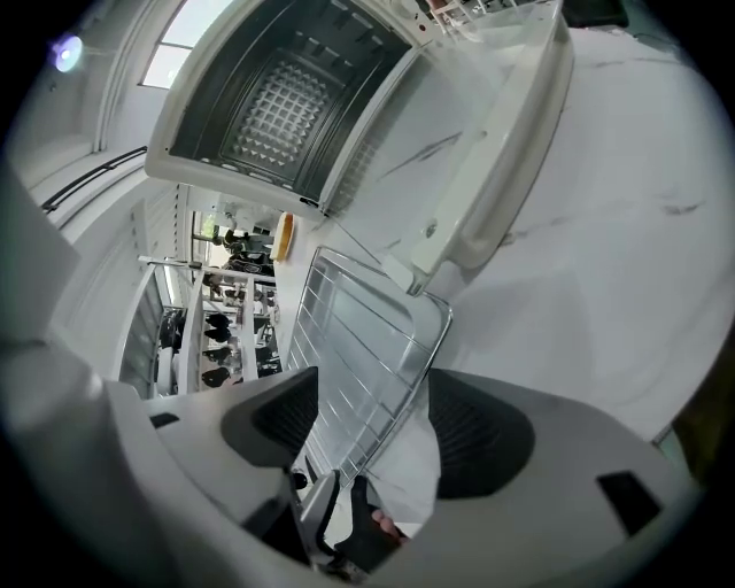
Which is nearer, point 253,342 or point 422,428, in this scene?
point 422,428

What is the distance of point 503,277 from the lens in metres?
0.095

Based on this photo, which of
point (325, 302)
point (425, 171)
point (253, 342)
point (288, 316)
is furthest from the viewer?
point (253, 342)

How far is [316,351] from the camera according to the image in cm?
26.1

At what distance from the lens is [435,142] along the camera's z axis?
140 mm

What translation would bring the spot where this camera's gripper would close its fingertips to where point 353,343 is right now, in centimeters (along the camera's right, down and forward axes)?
(-1.4, 1.2, 9.0)

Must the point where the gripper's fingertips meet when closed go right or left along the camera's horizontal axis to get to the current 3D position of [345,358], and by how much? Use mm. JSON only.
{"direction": "left", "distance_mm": 26}

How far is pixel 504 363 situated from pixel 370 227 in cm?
18.3

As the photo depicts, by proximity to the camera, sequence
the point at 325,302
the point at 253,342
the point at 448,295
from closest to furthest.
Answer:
the point at 448,295 → the point at 325,302 → the point at 253,342

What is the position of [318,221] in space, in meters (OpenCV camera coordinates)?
(-0.083, -0.106, 0.259)

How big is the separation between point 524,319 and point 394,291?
0.105 meters

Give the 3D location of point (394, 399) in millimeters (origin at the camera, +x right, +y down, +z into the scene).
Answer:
(21, 100, 142)

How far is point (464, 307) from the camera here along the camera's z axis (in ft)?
0.369

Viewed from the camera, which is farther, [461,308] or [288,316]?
[288,316]

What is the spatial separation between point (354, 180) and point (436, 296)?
0.714 ft

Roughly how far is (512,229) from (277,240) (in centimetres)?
51.6

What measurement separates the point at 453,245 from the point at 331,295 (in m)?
0.202

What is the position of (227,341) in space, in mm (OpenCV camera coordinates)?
(-1463, 544, 1441)

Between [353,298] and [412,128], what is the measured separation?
222mm

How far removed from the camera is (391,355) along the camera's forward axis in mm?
154

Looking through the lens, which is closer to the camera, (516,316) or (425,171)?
(516,316)

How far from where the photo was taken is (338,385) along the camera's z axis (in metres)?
0.209

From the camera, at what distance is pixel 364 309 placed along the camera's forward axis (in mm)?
190

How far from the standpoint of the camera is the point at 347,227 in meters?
0.237

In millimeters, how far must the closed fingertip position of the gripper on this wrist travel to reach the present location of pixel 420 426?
78

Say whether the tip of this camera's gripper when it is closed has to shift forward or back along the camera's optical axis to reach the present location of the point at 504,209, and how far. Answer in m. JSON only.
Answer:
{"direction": "back", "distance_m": 0.021}

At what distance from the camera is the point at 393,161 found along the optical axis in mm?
183
